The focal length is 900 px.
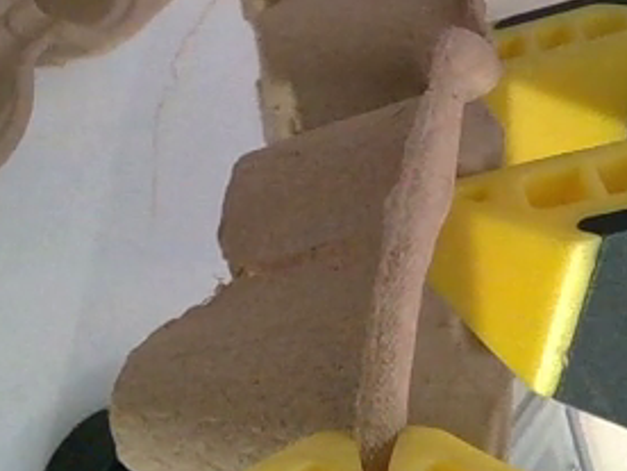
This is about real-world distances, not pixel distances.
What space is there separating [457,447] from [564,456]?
72.2 cm

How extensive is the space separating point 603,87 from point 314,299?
100mm

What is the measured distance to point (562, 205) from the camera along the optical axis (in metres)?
0.16

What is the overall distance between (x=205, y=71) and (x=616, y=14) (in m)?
0.30

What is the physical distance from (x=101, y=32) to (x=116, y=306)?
136mm

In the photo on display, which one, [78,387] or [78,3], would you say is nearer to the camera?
[78,3]

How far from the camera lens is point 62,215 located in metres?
0.39

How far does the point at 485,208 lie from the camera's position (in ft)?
0.50

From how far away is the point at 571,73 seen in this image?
0.19 m

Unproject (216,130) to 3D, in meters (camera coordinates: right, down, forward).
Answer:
(-0.050, -0.055, 0.465)

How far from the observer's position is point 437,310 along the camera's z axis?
0.531 feet

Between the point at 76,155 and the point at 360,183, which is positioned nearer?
the point at 360,183

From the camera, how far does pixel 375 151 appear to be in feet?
0.45

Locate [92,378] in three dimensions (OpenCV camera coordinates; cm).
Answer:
(-9.4, 6.0, 39.4)

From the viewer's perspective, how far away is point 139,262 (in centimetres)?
41.9

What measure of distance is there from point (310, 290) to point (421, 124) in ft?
0.10

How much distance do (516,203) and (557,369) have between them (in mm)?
30

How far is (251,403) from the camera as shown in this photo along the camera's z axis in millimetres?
124

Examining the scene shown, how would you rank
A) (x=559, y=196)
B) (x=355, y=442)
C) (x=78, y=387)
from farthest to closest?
1. (x=78, y=387)
2. (x=559, y=196)
3. (x=355, y=442)

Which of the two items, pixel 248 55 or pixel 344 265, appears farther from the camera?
pixel 248 55

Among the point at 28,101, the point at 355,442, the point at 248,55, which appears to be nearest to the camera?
the point at 355,442

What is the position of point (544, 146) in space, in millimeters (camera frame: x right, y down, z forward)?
(53, -20, 200)

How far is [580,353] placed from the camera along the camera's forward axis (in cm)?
15.3
